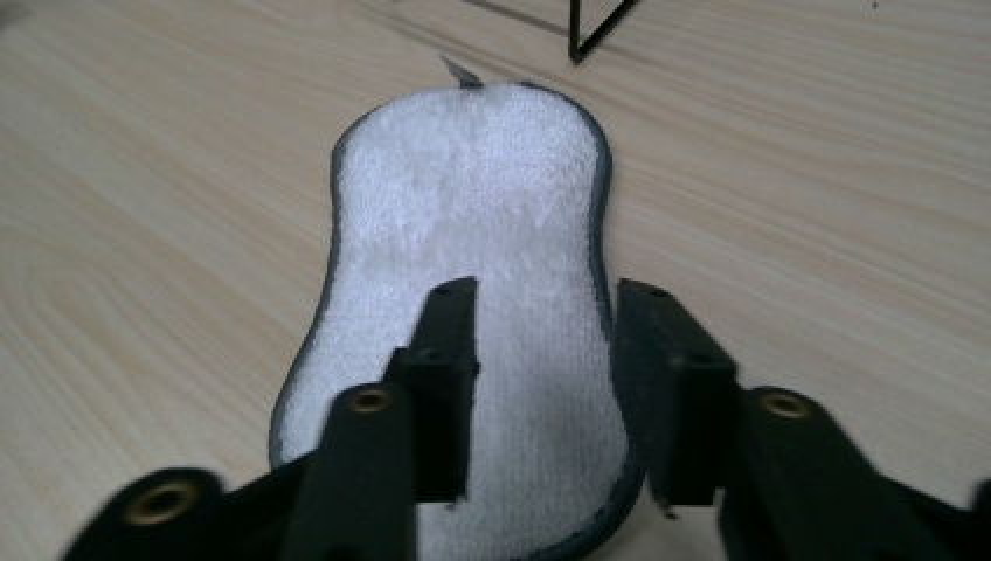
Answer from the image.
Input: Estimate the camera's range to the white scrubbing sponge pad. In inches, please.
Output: 7 in
